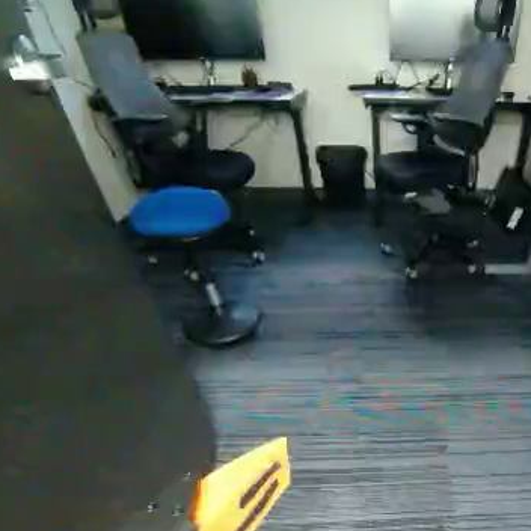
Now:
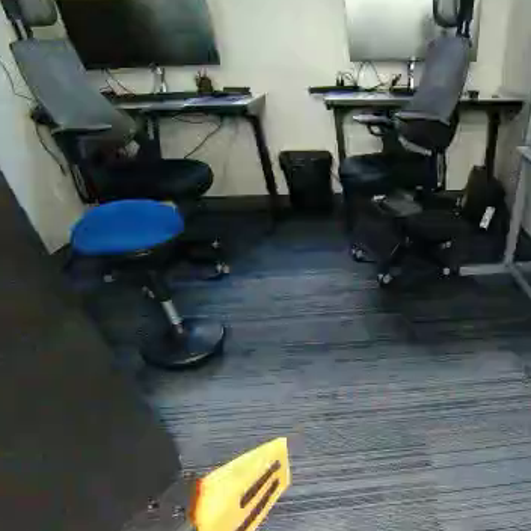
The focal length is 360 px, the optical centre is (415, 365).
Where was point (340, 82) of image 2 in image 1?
[379, 80]
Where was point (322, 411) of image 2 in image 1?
[347, 394]
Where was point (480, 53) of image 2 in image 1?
[518, 55]
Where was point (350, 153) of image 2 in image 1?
[385, 150]
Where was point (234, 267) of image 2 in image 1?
[270, 255]
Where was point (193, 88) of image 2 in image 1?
[240, 81]
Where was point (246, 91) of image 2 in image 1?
[289, 86]
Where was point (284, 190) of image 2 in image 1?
[319, 184]
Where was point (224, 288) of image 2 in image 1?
[260, 275]
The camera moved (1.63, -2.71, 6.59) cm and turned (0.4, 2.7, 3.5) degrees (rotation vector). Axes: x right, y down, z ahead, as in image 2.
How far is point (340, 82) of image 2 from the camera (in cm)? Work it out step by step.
Same point in image 1: (379, 80)
Lens distortion: small
Without the rotation = (379, 80) rotated by (-0.4, -2.7, -3.5) degrees = (345, 85)
Shift in x = 345 - 340 = 5 px, too small to triangulate
Depth ≈ 238.6 cm
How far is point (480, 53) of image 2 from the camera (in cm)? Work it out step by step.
Same point in image 1: (518, 55)
Lens distortion: small
Without the rotation = (518, 55) rotated by (-0.4, -2.7, -3.5) degrees = (481, 58)
Shift in y = 58 - 53 = 5 px, too small to triangulate
Depth ≈ 249.2 cm
